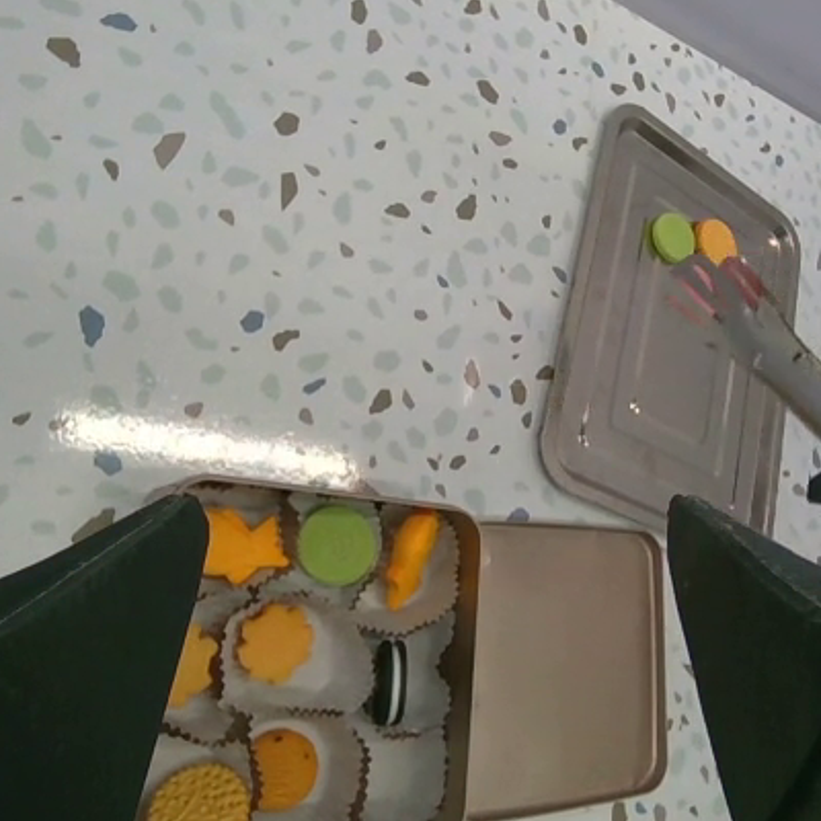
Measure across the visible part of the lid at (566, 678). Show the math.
Real span ≈ 18.7 cm
Opposite edges: (566, 526), (566, 807)
Span in pixels = 807 - 526 = 281 px
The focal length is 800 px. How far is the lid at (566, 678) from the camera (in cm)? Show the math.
Depth = focal length · real span / span in pixels = 800 · 18.7 / 281 = 53.2 cm
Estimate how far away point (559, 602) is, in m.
0.562
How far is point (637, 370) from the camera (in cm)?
64.7
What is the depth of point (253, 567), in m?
0.426
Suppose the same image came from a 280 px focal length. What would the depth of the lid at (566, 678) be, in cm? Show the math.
Depth = focal length · real span / span in pixels = 280 · 18.7 / 281 = 18.6 cm
